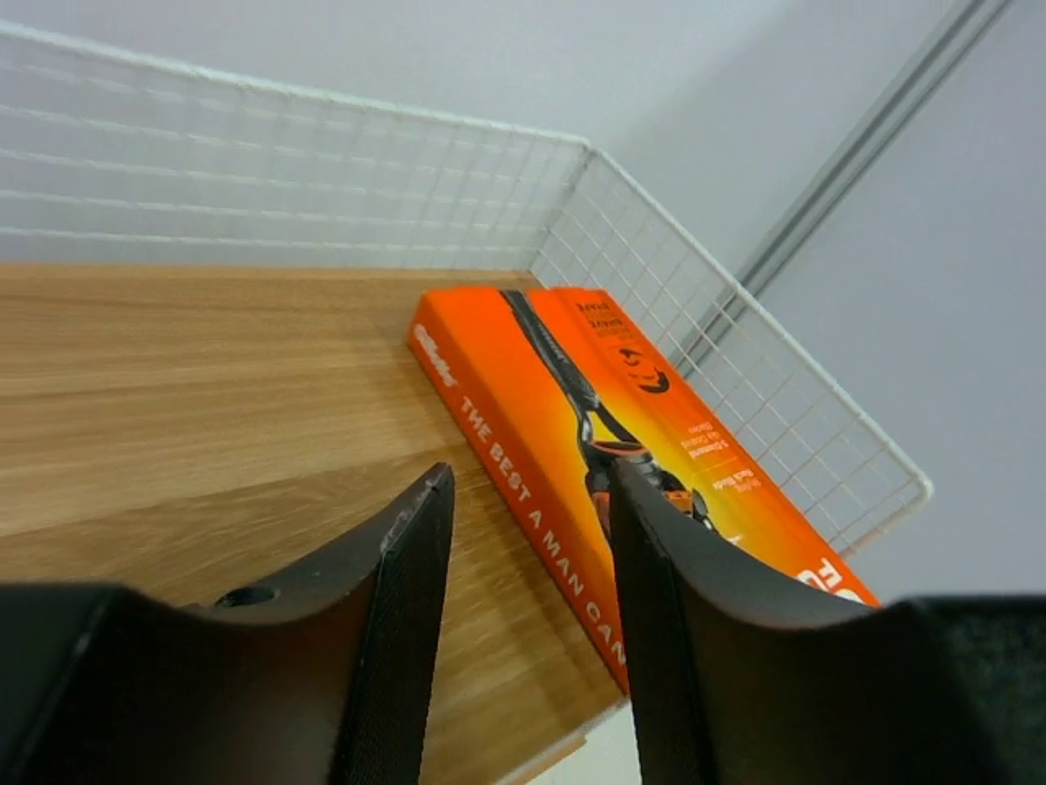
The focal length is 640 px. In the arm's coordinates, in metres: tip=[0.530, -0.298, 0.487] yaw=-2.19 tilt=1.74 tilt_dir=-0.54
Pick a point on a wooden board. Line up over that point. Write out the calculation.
Wooden board: at (205, 421)
Where the gripper would land: (447, 593)
Offset right in the picture ≈ -0.078 m
Offset up in the picture ≈ 0.033 m
Picture right, in the arm's axes = (cos(yaw), sin(yaw)) = (cos(-2.19), sin(-2.19)) = (-0.580, -0.814)
Picture up, in the arm's axes = (-sin(yaw), cos(yaw)) = (0.814, -0.580)
Move = offset right * picture right + offset up * picture up = -0.078 * (-0.580, -0.814) + 0.033 * (0.814, -0.580) = (0.072, 0.044) m
Target = tip + move = (0.530, -0.298) + (0.072, 0.044) = (0.602, -0.254) m
Length of the move = sqrt(0.072^2 + 0.044^2) = 0.084 m
Lined up before the move (within 0.02 m)? 0.084 >= 0.02, so no
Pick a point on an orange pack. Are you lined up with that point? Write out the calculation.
Orange pack: at (553, 385)
Where the gripper would land: (447, 593)
Offset right in the picture ≈ 0.022 m
Offset up in the picture ≈ 0.076 m
Picture right, in the arm's axes = (cos(yaw), sin(yaw)) = (cos(-2.19), sin(-2.19)) = (-0.580, -0.814)
Picture up, in the arm's axes = (-sin(yaw), cos(yaw)) = (0.814, -0.580)
Move = offset right * picture right + offset up * picture up = 0.022 * (-0.580, -0.814) + 0.076 * (0.814, -0.580) = (0.049, -0.062) m
Target = tip + move = (0.530, -0.298) + (0.049, -0.062) = (0.579, -0.360) m
Length of the move = sqrt(0.049^2 + (-0.062)^2) = 0.079 m
Lined up (within 0.02 m)? 0.079 >= 0.02, so no
